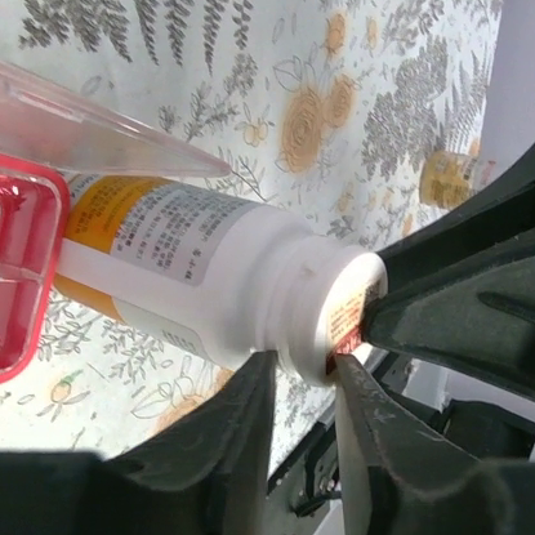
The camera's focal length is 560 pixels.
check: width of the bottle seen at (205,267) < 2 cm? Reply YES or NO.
NO
